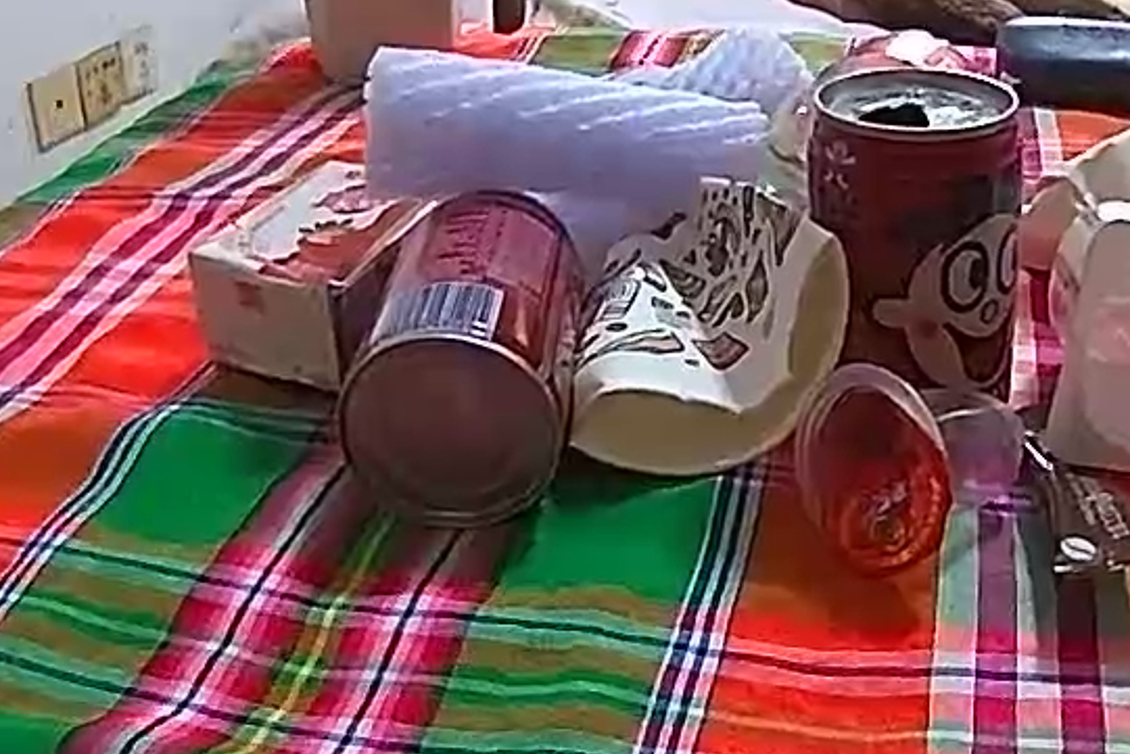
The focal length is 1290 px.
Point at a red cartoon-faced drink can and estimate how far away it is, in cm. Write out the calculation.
Pixel: (913, 163)
Endpoints: (817, 221), (1015, 233)
Size in the image = √((1015 − 817)² + (233 − 221)²) = 198 px
Physical size ≈ 4.4 cm
Distance from the camera = focal length × physical size ÷ size in the image = 1290 × 4.4 ÷ 198 = 28.7 cm
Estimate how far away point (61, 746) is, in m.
0.21
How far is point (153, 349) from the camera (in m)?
0.35
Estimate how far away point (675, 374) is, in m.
0.30
